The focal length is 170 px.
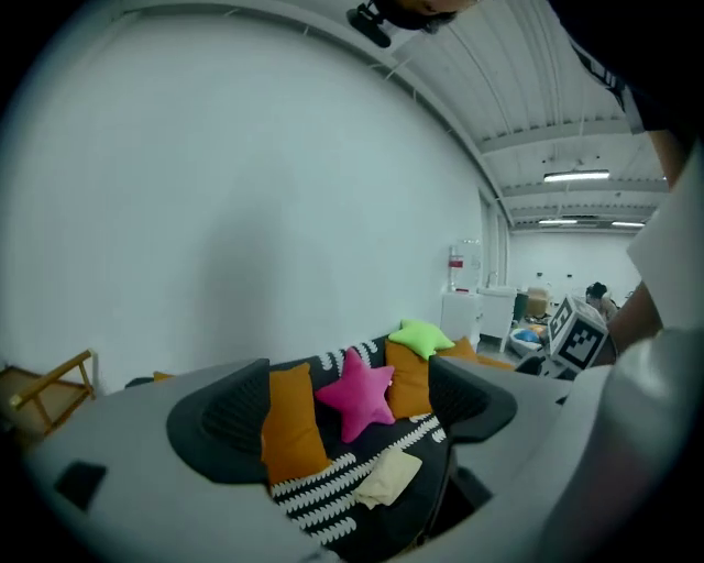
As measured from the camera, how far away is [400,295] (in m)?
1.05

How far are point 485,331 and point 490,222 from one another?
224.6cm

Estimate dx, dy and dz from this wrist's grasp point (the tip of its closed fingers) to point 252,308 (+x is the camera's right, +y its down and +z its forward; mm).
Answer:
(-384, 51, 468)

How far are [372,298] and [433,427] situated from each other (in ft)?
2.32

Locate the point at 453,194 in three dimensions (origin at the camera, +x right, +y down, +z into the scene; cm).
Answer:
(111.8, -94.6, 149.9)

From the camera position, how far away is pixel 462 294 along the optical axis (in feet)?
4.15

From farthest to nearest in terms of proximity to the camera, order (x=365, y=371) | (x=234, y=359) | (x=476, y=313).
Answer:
(x=476, y=313) → (x=365, y=371) → (x=234, y=359)

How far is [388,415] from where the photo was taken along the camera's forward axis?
60.3cm

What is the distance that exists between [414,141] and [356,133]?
66.4 centimetres

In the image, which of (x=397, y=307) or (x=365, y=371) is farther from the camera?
(x=397, y=307)

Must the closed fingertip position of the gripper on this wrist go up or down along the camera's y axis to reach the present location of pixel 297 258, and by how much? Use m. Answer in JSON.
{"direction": "up", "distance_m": 0.148}

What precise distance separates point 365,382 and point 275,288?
53.6 cm

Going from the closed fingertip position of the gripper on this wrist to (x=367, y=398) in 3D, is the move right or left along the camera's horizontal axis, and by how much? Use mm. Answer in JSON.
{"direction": "right", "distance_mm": 63}

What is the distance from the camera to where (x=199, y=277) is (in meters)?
0.47

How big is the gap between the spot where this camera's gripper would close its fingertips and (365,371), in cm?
66.0

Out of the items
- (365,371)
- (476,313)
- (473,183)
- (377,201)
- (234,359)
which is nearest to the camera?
(234,359)

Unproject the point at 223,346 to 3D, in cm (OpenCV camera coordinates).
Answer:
(-47.8, 24.9, 51.3)

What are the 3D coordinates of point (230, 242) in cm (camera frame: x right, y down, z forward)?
(-43.9, -14.3, 52.1)

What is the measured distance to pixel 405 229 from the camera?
1.05 meters

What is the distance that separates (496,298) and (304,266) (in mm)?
2532

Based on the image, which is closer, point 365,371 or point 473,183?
point 365,371

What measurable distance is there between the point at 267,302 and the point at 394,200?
93.3 centimetres

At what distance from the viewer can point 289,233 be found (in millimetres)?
647

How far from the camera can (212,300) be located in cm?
49.4

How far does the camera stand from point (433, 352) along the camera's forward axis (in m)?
0.77

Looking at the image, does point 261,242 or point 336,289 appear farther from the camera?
point 336,289

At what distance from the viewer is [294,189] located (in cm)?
63.9
